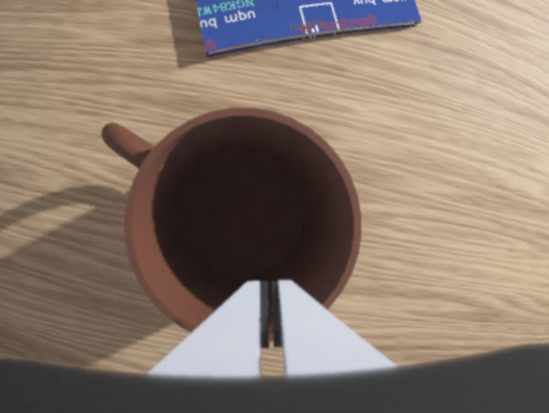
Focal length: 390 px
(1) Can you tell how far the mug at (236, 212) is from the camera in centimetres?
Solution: approx. 24.5 cm
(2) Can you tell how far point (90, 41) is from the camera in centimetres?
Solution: approx. 23.5 cm
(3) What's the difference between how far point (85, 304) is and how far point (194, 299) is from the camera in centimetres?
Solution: approx. 7.5 cm
